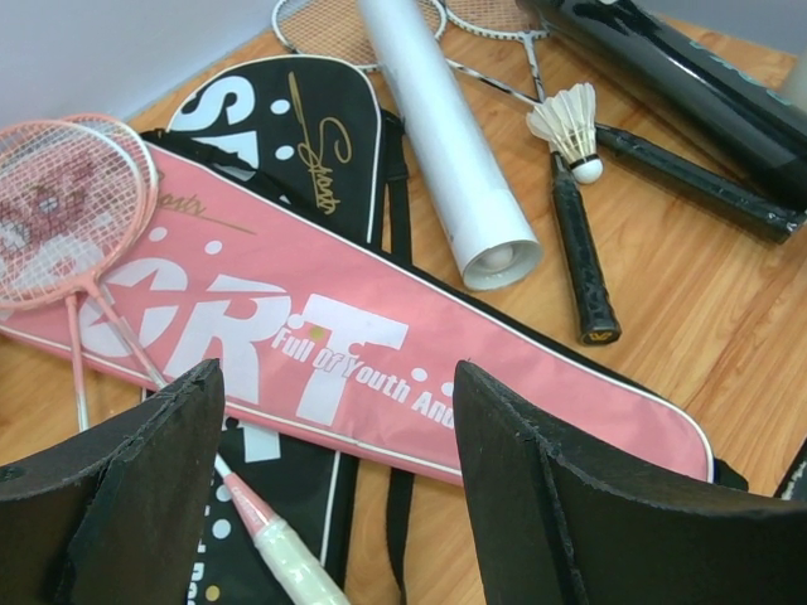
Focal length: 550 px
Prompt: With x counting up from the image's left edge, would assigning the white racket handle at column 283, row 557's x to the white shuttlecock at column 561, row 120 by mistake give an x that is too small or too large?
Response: too small

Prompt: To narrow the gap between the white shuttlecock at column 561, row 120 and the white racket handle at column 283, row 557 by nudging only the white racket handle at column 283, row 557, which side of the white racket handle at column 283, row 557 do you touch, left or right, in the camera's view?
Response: left

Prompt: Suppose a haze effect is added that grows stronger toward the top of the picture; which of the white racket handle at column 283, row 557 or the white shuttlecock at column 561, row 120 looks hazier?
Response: the white shuttlecock

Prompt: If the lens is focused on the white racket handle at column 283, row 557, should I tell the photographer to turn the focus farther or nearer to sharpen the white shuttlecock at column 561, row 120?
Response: farther

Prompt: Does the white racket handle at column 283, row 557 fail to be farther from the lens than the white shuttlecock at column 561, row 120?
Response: yes

